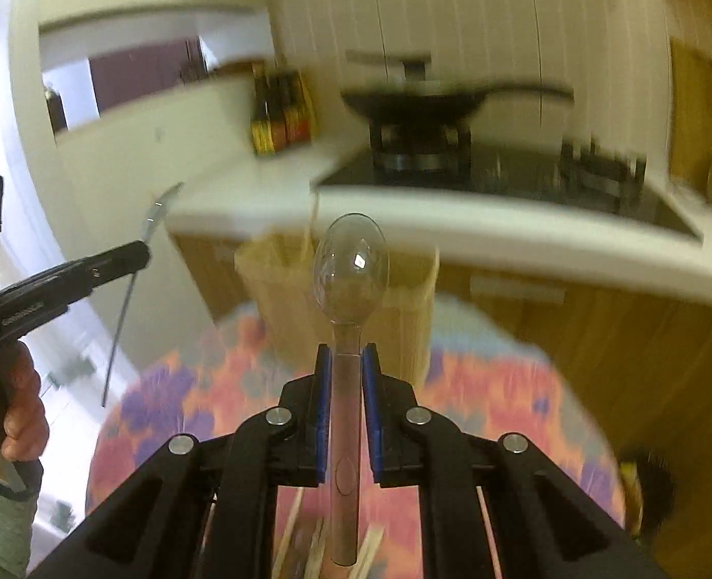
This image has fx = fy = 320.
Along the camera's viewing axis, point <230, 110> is 70.6 centimeters out.
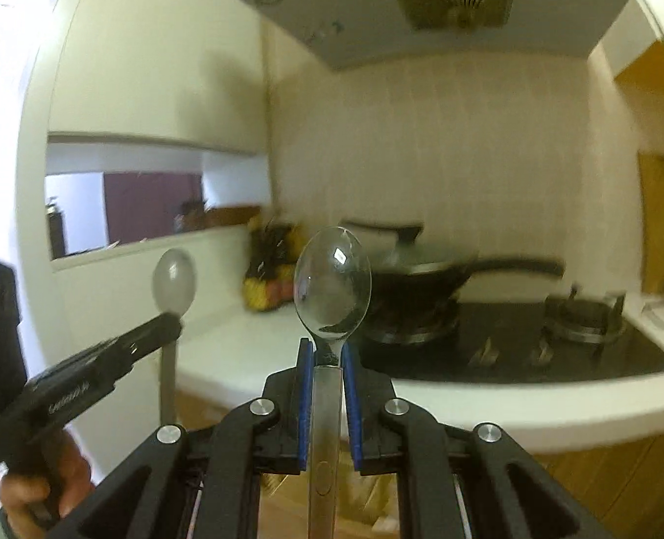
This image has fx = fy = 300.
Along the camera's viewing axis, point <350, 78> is 84.7 centimeters out.
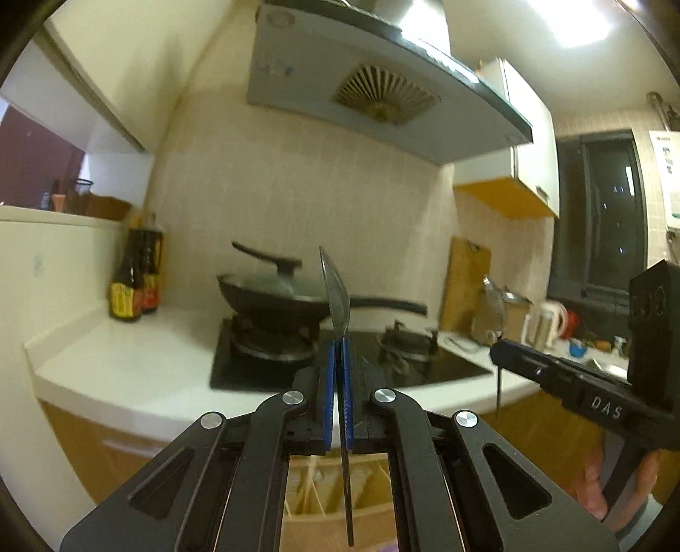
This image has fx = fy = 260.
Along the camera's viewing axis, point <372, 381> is 8.5 centimeters out.
